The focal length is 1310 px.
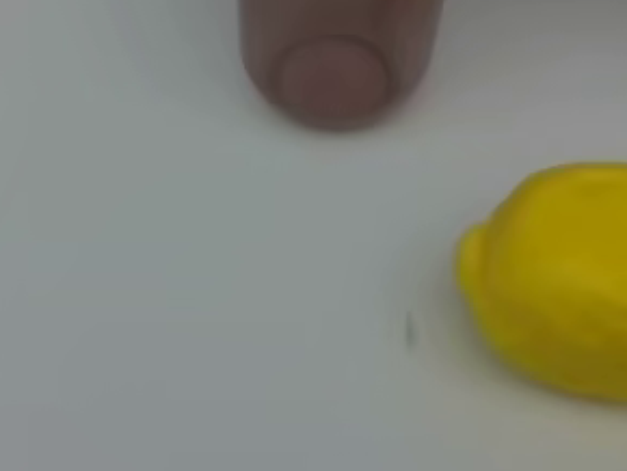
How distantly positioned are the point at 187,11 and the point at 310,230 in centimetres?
10.2

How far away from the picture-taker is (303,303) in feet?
1.299

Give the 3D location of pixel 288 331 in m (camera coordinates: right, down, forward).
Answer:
(-0.007, 0.029, 0.390)

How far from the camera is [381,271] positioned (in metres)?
0.405

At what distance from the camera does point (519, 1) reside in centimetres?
47.8

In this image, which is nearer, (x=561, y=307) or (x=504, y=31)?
(x=561, y=307)

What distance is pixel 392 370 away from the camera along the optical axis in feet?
1.265

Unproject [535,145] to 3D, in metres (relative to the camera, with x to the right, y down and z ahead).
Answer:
(0.072, -0.029, 0.440)

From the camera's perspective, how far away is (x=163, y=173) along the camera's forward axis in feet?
1.374

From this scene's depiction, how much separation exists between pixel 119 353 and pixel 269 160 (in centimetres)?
8.6

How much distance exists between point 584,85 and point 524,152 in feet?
0.126

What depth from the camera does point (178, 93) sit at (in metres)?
0.439

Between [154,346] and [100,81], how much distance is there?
106 millimetres

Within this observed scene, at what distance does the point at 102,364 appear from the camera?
0.377 metres

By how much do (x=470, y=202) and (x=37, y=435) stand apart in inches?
6.13

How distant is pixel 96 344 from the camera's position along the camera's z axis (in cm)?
38.1

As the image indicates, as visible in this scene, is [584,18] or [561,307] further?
[584,18]

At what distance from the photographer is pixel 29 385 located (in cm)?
37.1

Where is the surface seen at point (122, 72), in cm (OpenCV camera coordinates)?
(-6.5, -5.6, 44.2)

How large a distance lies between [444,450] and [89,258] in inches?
4.71
